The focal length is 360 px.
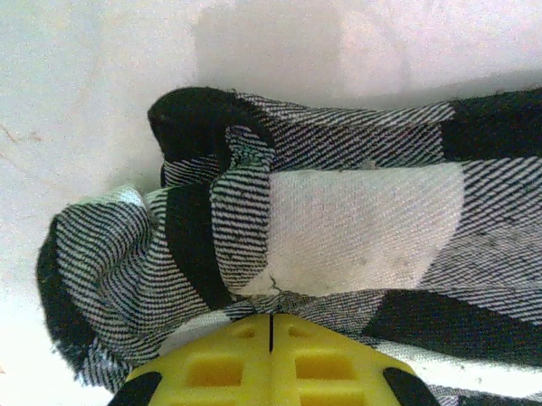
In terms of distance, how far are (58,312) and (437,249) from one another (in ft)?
0.241

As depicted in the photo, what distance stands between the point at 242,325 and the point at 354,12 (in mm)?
70

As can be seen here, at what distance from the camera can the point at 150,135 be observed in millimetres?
75

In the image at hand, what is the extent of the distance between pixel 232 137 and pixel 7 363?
9.2 cm

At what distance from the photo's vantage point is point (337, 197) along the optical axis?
2.63 inches

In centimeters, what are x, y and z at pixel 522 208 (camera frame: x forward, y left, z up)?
(6.4, -4.5, -0.1)

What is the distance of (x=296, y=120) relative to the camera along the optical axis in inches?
2.73

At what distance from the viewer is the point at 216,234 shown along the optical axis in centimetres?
6.8

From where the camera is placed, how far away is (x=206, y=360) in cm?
7.0

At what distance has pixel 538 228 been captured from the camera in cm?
6.5

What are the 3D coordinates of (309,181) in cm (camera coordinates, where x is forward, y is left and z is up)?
(6.8, -0.7, 0.4)

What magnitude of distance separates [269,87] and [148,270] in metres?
0.044

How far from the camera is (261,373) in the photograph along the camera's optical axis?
0.063 meters

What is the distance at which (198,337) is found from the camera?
0.077 metres

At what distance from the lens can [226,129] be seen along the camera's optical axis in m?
0.069

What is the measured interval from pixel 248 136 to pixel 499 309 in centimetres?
6.2

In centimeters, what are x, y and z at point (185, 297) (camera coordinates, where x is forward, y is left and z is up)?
(7.3, 1.8, -1.9)
